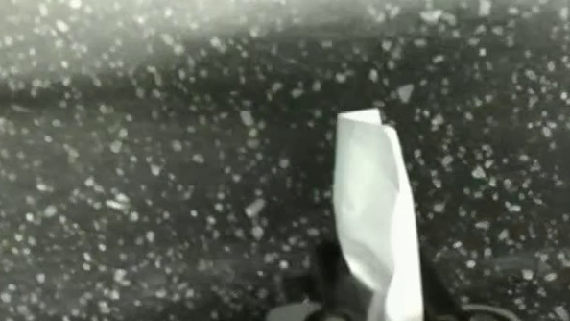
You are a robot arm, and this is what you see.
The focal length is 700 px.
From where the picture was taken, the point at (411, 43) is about 6.3 in away.
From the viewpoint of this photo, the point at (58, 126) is 6.4 in away.
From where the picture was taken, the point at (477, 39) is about 6.3 in away.
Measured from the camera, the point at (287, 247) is 6.7 in away.
